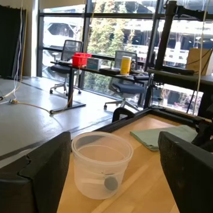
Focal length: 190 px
Operator: Looking at this photo, what's the depth of the spot at (19, 12)? Measure in m. Answer in JSON.
Robot: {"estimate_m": 4.31}
Operator: Quick one: the spot at (116, 183) or the spot at (12, 94), which is farther out from the camera? Answer in JSON.
Robot: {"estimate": "spot at (12, 94)"}
Operator: What's the distance from my viewpoint to the spot at (36, 85)? Measure in m. Answer in JSON.
Robot: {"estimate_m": 4.26}
Operator: What's the range from the camera to the spot at (42, 26)? Measure in m. Answer in JSON.
Robot: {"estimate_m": 4.52}
